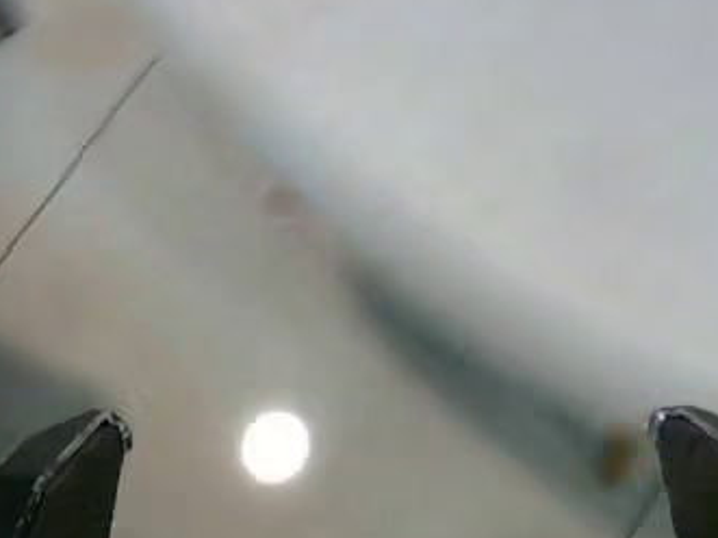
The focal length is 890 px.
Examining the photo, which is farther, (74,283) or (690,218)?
(74,283)

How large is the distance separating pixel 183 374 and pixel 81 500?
729 millimetres

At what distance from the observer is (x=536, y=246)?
0.33 m

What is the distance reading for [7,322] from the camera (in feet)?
2.73

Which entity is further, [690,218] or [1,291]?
[1,291]

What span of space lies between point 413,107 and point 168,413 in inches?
20.07

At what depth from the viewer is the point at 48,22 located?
91.9 centimetres

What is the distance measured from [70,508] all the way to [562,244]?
0.27m

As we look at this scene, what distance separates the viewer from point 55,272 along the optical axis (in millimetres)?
843

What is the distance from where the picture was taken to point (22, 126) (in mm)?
889

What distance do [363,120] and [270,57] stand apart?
0.171 ft

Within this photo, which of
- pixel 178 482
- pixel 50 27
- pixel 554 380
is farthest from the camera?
pixel 50 27

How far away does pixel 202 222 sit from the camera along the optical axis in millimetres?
848

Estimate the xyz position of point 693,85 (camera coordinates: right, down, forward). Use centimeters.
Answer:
(12.6, -6.9, 34.9)

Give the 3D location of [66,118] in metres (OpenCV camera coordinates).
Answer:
(-0.288, -0.148, 0.887)

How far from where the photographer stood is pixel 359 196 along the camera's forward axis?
0.35 meters

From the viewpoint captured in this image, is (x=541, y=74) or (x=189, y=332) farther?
(x=189, y=332)

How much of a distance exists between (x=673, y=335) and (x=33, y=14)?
0.81 m

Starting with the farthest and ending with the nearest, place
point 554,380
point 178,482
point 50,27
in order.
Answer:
1. point 50,27
2. point 178,482
3. point 554,380

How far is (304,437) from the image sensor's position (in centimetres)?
77.0

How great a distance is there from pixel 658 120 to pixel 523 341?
0.10m

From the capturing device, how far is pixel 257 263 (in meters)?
0.83

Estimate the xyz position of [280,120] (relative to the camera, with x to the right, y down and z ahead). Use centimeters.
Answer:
(-3.2, -6.1, 37.4)
